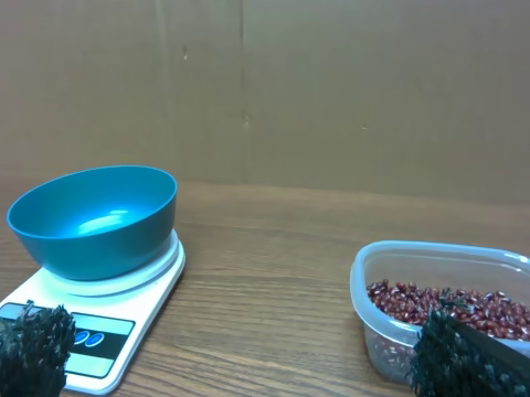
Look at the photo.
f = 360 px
The white scale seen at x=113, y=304 lies to the gripper's left.
The blue bowl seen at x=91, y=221 lies to the gripper's left.
